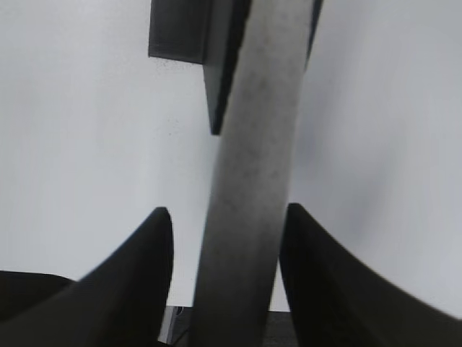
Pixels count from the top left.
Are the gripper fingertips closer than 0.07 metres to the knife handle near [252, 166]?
yes
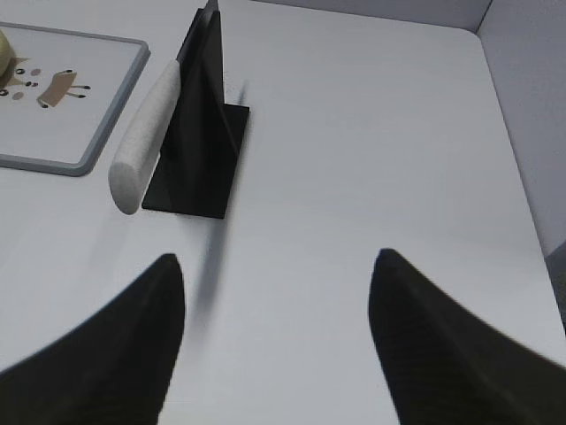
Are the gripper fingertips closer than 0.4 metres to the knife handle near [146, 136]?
yes
